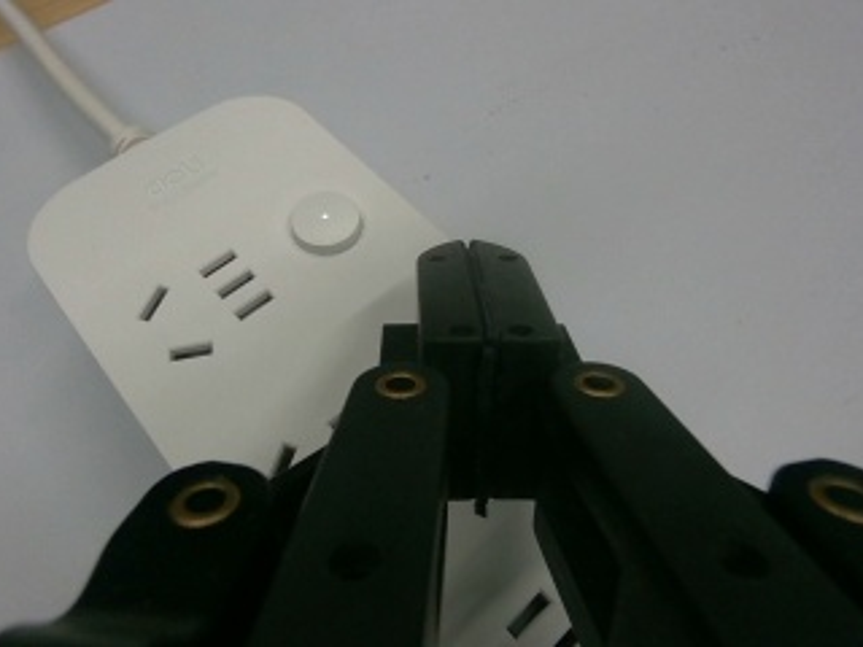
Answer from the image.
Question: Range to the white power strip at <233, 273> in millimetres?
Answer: 115 millimetres

